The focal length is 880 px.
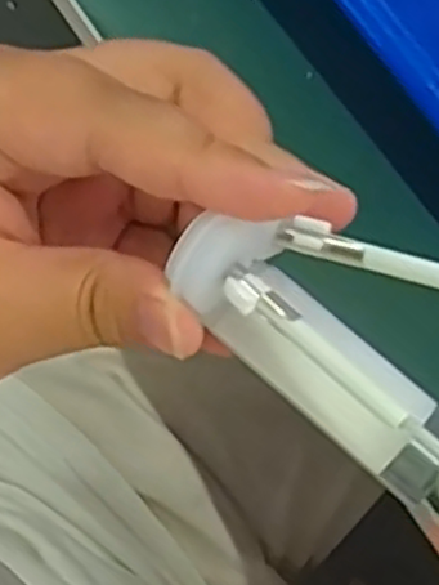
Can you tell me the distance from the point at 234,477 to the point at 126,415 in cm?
7.1

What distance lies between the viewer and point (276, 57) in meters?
0.335

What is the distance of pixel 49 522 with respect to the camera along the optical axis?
41.5 centimetres

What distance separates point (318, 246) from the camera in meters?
0.193

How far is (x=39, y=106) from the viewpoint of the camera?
0.612ft

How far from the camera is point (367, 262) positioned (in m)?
0.191

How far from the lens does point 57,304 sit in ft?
0.652

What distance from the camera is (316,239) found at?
193mm

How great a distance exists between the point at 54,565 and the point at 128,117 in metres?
0.258

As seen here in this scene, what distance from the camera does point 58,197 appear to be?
22.7 centimetres

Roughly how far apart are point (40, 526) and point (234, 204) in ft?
0.919

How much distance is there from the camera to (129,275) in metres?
0.196

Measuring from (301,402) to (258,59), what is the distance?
0.182 metres

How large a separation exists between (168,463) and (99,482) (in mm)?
38

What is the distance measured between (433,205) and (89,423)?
22.2cm

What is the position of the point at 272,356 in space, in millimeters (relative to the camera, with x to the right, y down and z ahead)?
(11, 14, 195)

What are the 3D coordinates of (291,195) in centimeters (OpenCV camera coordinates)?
(1.4, -1.9, 17.4)

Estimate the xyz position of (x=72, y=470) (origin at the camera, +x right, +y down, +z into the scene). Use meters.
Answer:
(-0.074, 0.090, 0.433)
